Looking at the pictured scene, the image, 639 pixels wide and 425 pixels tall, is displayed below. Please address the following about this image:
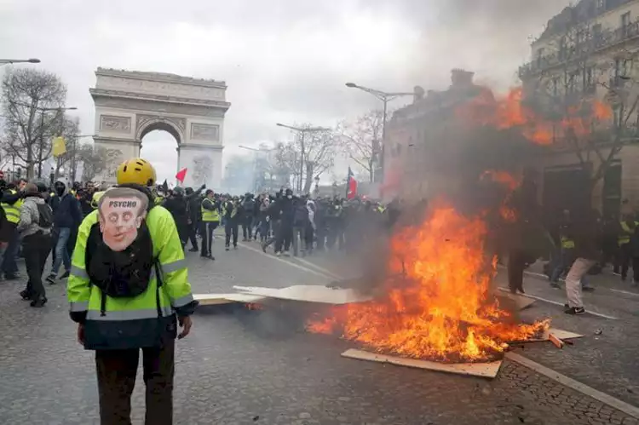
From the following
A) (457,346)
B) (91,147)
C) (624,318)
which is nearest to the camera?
(457,346)

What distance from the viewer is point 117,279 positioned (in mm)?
2553

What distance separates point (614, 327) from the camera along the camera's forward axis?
21.6 feet

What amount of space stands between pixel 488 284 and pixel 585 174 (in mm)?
6125

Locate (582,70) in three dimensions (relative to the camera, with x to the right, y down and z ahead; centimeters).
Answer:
(531, -287, 1033)

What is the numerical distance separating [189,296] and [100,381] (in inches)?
24.8

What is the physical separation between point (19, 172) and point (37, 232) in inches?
972

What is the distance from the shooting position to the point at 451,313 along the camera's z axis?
5.30 metres

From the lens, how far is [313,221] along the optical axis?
52.5ft

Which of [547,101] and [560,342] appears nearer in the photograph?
[560,342]

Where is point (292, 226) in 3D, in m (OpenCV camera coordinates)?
(-0.77, 0.42, 14.67)

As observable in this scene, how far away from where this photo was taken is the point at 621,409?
3805 millimetres

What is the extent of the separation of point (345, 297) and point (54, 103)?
38.6 metres

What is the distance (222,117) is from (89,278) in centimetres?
4944

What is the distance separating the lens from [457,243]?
6.20 metres

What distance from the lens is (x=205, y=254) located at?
13.1 metres

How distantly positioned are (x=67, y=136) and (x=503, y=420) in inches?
1918

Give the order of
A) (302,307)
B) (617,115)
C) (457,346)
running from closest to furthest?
(457,346)
(302,307)
(617,115)

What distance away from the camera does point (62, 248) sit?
9117 millimetres

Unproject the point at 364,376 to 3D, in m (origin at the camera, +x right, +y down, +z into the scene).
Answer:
(0.38, 1.40, 4.37)

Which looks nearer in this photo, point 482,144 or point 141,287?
point 141,287

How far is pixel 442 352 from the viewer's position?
4836mm

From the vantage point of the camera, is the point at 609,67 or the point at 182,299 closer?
the point at 182,299
